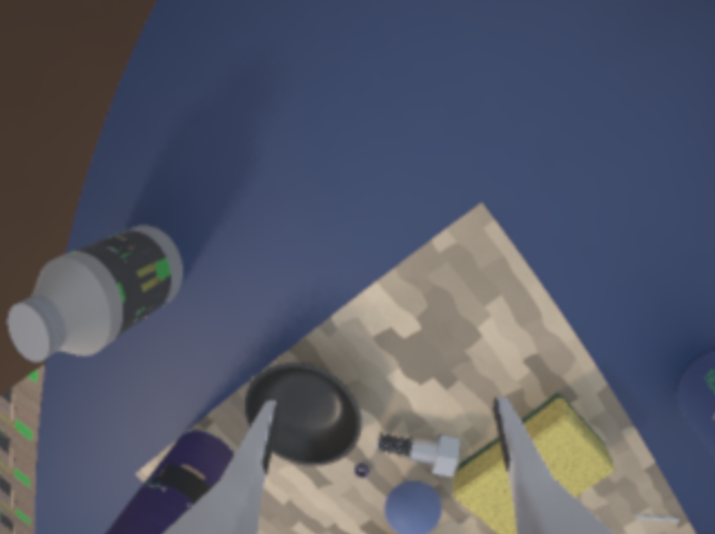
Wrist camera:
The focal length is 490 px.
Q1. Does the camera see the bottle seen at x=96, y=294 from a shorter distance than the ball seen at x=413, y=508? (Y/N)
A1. Y.

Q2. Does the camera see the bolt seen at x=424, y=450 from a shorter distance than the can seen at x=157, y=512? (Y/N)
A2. N.

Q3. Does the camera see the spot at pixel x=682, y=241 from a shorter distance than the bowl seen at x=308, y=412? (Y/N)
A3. Y.

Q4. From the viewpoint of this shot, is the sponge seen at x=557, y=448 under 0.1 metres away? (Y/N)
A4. N.

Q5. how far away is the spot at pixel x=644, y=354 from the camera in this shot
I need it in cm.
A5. About 27.0 centimetres.

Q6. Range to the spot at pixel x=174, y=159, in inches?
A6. About 11.4 inches.

